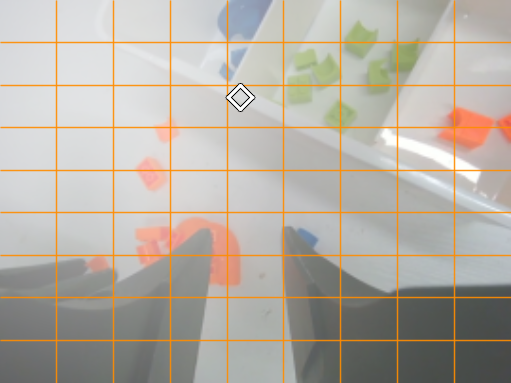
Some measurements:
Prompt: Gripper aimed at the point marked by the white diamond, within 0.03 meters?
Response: no

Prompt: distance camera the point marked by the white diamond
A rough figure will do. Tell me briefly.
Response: It's 0.15 meters away.

